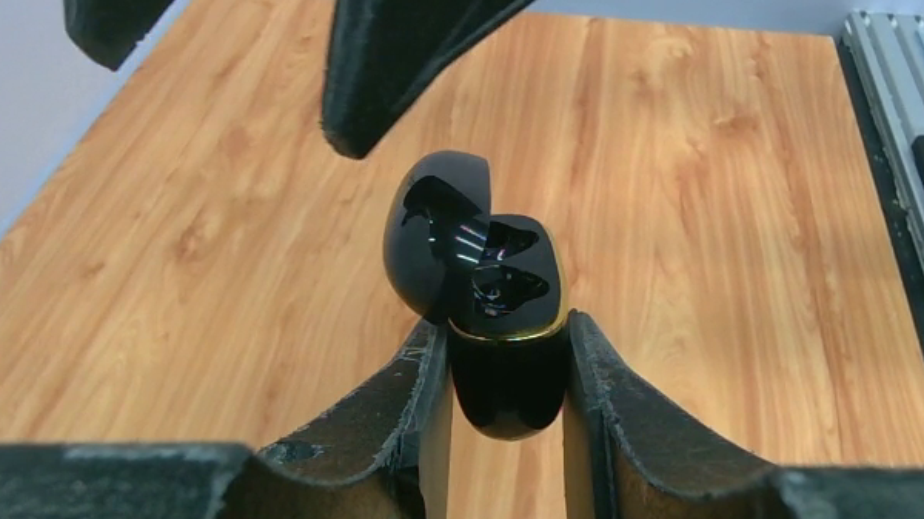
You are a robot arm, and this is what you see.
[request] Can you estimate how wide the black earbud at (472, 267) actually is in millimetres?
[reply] 25 millimeters
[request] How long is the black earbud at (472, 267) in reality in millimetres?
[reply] 57 millimeters
